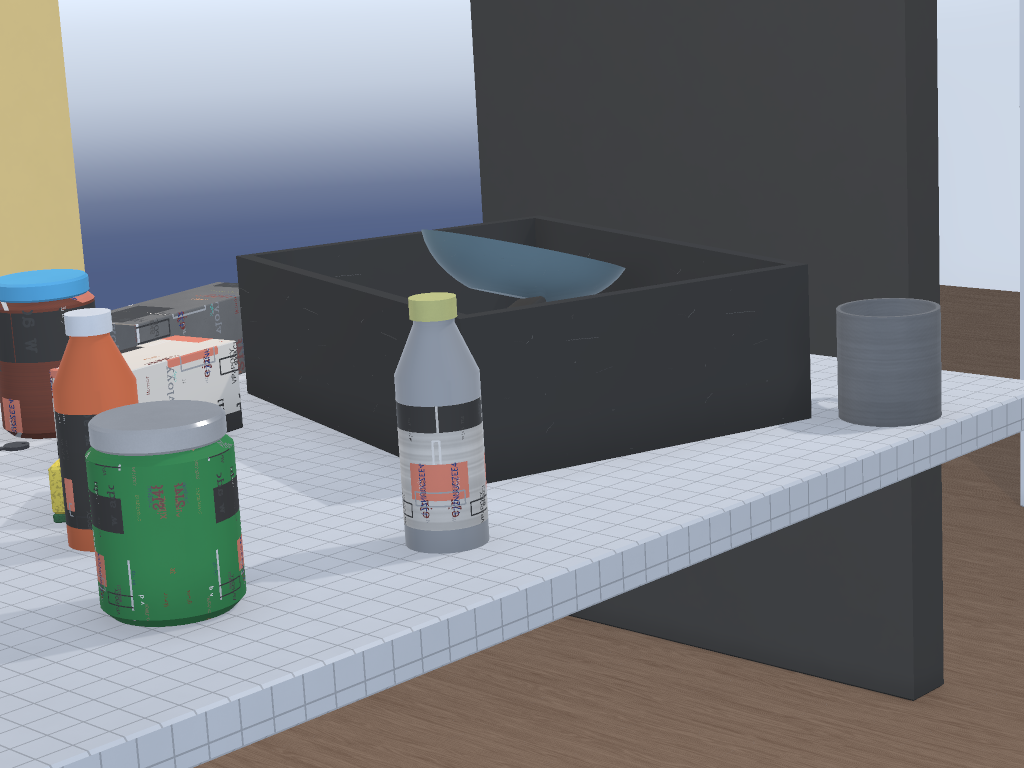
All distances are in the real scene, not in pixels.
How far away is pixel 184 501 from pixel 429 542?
0.189 m

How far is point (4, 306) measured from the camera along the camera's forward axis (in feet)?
5.468

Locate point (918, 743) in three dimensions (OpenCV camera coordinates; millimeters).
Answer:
(580, 513, 2996)

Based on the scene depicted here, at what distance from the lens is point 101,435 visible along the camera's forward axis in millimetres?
1192

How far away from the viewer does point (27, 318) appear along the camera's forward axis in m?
1.659

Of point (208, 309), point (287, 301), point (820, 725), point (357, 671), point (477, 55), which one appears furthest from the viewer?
point (477, 55)

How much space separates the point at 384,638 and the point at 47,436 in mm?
605

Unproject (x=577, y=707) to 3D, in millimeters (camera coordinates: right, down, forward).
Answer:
(100, 494, 3204)

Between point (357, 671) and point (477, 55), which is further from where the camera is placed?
point (477, 55)

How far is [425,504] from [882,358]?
0.424m

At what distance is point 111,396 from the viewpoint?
1.347 metres

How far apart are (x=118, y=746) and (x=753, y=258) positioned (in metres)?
0.755

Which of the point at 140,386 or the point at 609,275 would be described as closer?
the point at 140,386

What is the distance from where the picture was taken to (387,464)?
5.071 feet

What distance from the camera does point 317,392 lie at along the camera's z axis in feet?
5.510

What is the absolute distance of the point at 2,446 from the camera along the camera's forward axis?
1657 mm

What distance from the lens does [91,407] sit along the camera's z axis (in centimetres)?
134.4

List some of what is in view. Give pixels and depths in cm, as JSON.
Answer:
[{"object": "jar", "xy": [35, 344], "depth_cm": 166.3}, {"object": "mug", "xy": [889, 362], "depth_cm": 156.3}]
